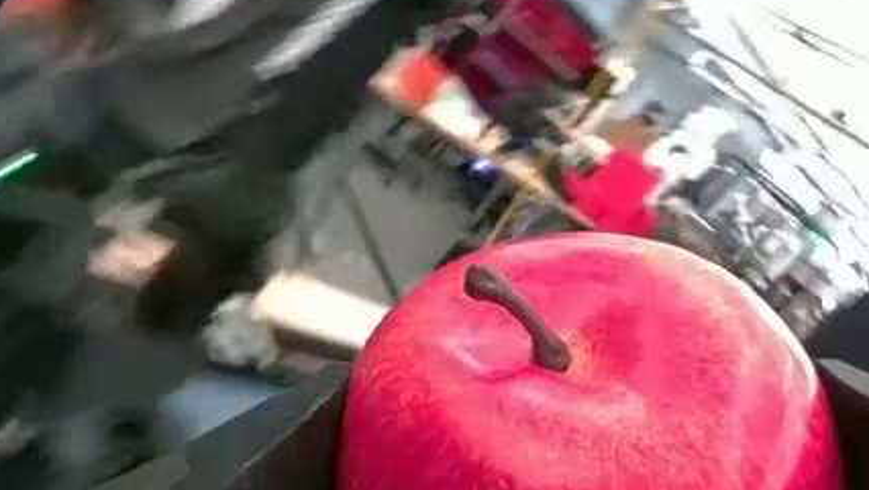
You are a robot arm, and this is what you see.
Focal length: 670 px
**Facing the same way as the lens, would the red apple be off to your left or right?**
right

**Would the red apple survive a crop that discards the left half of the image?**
yes

